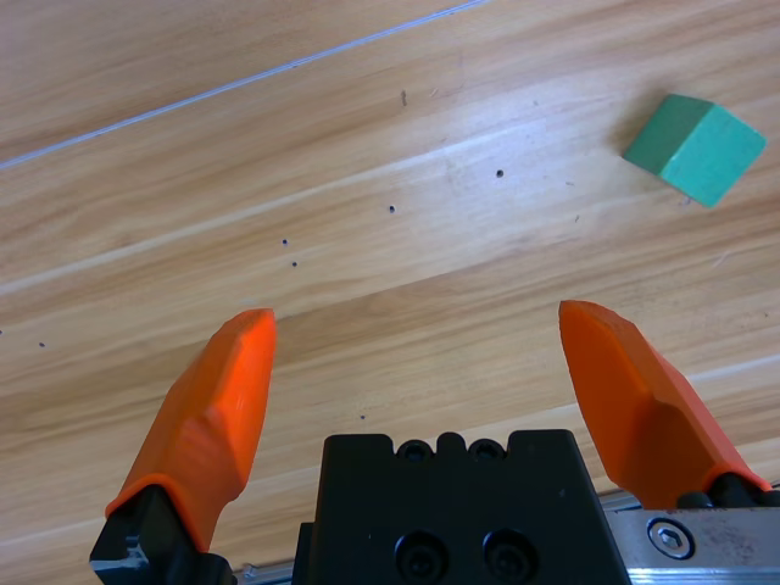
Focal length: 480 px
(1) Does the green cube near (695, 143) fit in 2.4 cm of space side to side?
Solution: Nope.
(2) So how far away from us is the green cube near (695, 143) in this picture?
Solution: 23.6 cm.
